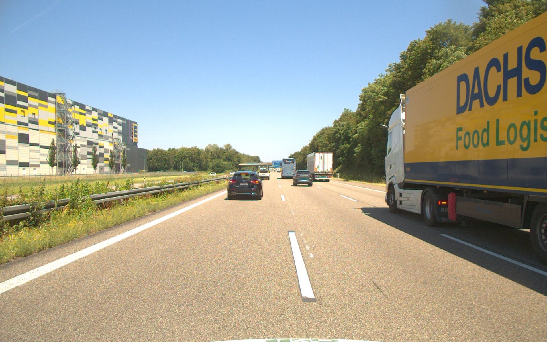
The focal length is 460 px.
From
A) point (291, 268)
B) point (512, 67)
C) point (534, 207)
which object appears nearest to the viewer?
point (291, 268)

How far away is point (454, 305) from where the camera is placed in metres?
5.23

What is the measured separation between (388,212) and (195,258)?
10.6m

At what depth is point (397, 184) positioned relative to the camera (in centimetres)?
1640

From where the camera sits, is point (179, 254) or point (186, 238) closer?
point (179, 254)

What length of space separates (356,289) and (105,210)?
11.5m

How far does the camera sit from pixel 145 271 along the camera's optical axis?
22.6 feet

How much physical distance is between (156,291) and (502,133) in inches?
275

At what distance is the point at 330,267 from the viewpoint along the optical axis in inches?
285

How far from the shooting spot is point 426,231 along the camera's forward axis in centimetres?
1156

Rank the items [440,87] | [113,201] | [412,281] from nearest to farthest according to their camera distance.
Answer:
[412,281] → [440,87] → [113,201]

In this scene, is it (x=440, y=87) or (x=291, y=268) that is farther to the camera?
(x=440, y=87)

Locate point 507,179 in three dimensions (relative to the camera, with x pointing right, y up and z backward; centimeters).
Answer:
(436, -21, -875)

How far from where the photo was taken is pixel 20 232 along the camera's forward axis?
10167 millimetres

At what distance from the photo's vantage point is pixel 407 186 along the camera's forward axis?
1522cm

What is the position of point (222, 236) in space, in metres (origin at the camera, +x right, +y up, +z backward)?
(-1.28, -1.50, -10.65)

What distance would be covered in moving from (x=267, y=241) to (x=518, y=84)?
5688mm

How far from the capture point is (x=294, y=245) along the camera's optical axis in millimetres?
9363

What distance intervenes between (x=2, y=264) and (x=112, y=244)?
2240 mm

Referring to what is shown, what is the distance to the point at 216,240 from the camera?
994 centimetres

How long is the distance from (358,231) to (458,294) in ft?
19.2

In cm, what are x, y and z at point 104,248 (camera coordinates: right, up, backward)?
(-335, -148, -892)

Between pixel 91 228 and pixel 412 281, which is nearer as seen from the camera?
pixel 412 281
